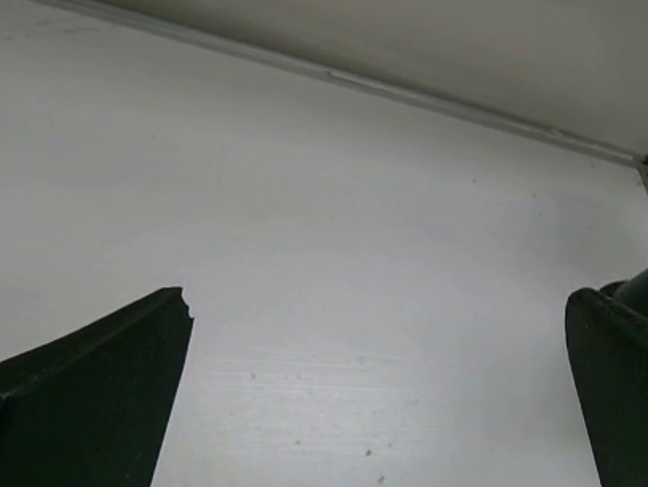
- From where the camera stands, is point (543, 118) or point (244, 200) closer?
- Point (244, 200) is nearer the lens.
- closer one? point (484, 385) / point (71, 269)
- The closer one is point (71, 269).
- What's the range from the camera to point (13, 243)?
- Somewhere near 0.582 m.
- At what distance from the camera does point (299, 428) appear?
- The camera is 0.586 m from point (299, 428).
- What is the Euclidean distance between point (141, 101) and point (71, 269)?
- Around 0.219 m, point to point.
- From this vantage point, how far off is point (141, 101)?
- 0.712 m from the camera.
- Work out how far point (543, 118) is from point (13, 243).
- It comes to 0.769 m.
